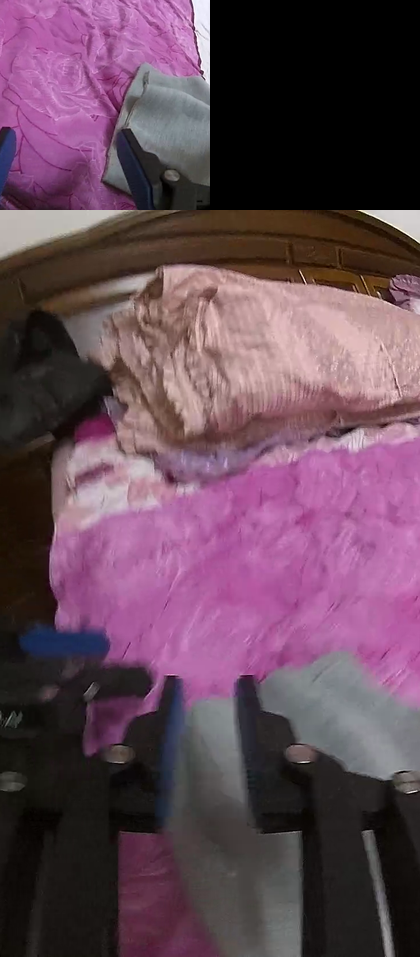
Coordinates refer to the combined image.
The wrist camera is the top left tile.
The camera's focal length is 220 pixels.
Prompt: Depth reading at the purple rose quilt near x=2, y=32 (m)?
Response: About 0.164 metres.

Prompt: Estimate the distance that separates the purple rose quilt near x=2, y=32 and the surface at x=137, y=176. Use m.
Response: About 0.155 metres.

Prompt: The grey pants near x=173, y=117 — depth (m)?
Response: About 0.185 metres.

